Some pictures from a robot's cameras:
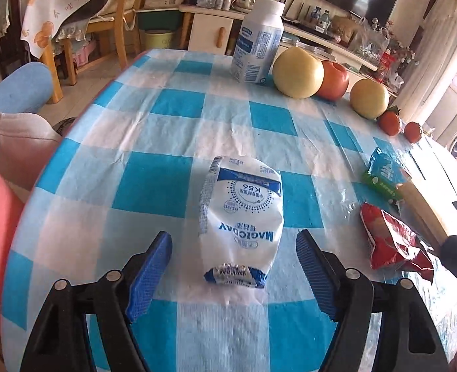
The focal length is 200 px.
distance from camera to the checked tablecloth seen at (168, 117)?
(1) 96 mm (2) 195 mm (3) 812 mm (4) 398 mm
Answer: 2
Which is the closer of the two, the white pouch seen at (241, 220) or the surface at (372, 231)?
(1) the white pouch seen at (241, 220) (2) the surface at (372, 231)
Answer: 1
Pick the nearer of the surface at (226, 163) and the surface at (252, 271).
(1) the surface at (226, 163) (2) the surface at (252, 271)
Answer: 2
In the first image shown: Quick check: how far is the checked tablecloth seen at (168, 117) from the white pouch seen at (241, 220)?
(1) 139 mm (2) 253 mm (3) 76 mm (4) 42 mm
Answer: 1
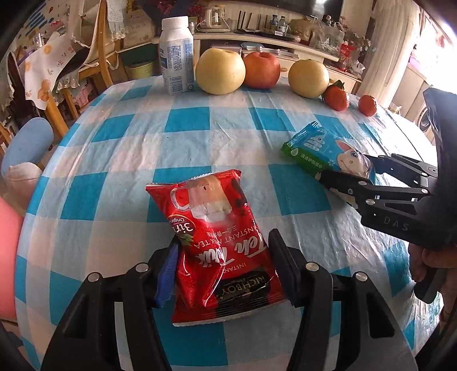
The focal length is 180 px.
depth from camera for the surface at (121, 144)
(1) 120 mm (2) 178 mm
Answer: 2
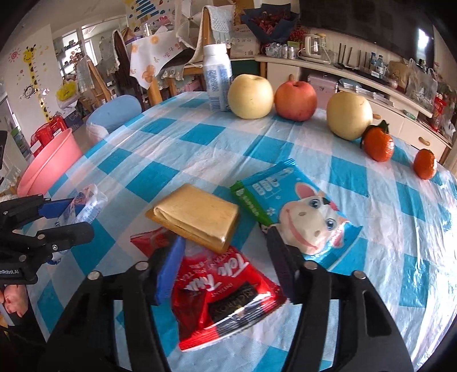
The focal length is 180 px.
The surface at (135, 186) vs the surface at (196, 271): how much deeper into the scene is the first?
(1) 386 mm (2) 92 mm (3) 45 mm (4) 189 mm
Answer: 2
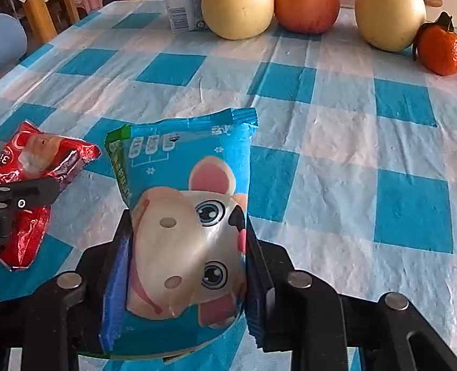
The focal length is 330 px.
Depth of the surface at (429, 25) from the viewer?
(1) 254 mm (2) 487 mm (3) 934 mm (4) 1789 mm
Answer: 1
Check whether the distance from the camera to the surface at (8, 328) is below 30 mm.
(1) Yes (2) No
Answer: 2
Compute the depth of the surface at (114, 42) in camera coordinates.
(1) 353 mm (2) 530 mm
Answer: 1
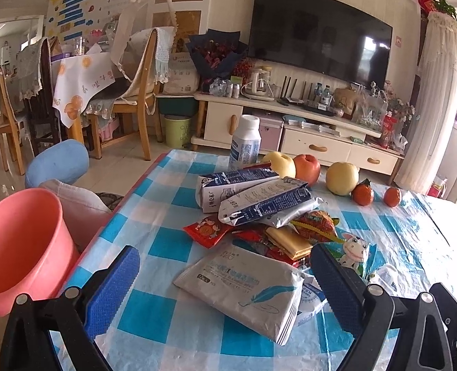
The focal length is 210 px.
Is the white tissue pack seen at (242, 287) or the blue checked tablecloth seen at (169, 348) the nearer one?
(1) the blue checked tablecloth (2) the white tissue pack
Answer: 1
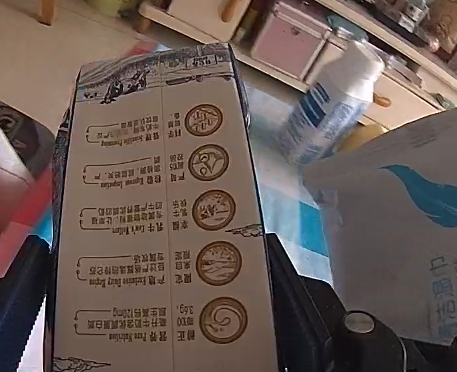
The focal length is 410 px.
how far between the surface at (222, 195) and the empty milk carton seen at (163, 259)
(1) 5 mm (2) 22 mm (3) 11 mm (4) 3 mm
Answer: 2
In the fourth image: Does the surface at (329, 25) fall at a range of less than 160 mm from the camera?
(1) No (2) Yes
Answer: 1
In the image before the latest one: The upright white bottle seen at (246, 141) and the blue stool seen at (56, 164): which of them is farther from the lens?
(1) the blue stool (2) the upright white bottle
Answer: 1
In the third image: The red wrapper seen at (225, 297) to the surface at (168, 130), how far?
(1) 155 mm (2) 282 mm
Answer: 2
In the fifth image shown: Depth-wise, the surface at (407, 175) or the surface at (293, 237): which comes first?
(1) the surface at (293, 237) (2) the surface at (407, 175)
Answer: 1
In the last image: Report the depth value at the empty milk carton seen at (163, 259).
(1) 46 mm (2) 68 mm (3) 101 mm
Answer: 3
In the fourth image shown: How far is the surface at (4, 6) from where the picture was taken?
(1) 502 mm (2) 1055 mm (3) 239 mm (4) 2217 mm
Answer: 2
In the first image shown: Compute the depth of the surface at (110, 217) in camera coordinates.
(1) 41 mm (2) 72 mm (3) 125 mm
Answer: 3
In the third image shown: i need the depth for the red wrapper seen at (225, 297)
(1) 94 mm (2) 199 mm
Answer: 1
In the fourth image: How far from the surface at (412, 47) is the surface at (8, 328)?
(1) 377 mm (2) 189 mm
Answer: 1
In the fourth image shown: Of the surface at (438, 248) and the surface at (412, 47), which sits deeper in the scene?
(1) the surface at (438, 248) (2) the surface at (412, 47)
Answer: 2
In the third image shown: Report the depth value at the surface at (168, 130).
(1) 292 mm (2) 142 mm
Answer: 1
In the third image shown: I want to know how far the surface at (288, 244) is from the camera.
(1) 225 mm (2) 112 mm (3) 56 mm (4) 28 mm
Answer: 2
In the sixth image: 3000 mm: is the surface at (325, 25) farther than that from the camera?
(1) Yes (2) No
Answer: 2
